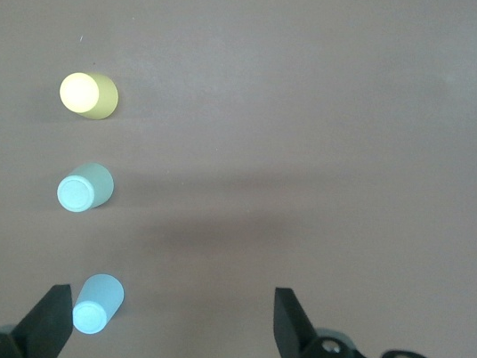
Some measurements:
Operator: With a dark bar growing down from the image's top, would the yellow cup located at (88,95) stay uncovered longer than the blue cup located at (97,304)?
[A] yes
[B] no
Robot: [B] no
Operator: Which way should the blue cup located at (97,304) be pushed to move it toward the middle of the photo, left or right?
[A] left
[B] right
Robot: [B] right
